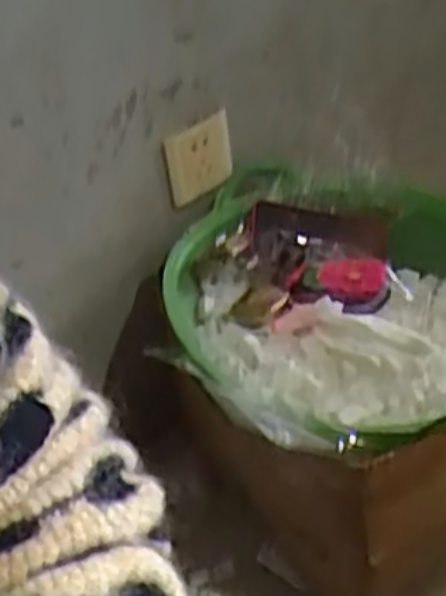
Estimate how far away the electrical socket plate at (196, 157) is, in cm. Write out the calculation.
Endpoints: (224, 108), (176, 207)
Actual size: about 12.6 cm
Size in pixels = sqrt((224 - 176)^2 + (207 - 108)^2) = 110 px
Focal length: about 910 px
Distance = focal length * actual size / size in pixels = 910 * 12.6 / 110 = 104.2 cm
